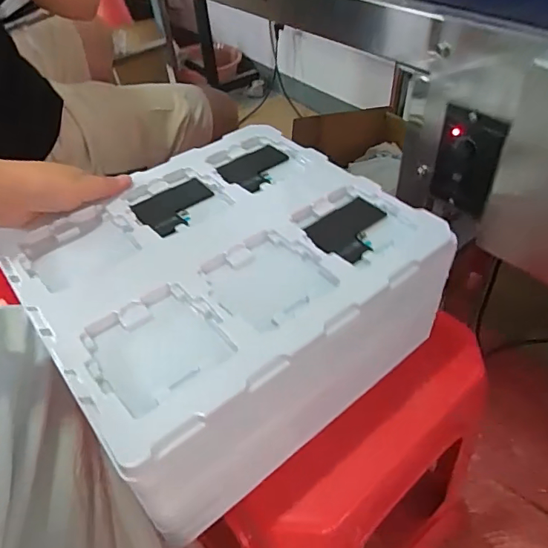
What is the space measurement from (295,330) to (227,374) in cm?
5.8

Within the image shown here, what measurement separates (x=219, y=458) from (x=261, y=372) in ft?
0.244

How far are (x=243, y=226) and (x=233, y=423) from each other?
17.6 centimetres

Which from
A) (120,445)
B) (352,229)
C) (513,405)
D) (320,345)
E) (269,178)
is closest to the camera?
(120,445)

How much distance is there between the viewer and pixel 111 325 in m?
0.346

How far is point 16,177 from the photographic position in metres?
0.376

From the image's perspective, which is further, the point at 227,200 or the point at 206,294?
the point at 227,200

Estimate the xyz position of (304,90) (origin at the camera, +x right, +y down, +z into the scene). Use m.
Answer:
(0.126, -0.749, 1.871)

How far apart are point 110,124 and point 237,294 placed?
51.8 centimetres

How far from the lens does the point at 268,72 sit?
75.74 inches

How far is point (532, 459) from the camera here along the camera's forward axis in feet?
2.716

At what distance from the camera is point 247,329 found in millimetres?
331

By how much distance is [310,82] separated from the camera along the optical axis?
1829 millimetres

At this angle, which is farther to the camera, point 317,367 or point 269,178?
point 269,178

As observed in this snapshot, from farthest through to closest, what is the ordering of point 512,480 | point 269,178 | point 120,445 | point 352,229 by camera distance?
point 512,480
point 269,178
point 352,229
point 120,445

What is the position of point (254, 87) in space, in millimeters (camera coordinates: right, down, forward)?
(-82, -776, 1916)

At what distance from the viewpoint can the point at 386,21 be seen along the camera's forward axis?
416mm

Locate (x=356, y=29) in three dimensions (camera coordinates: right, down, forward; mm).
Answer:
(81, -240, 450)

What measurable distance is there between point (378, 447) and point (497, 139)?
0.935 ft

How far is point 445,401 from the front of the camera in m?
0.443

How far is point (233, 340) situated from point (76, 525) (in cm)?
25.5

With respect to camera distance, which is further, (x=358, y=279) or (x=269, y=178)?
(x=269, y=178)

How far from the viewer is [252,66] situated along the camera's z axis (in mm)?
2023
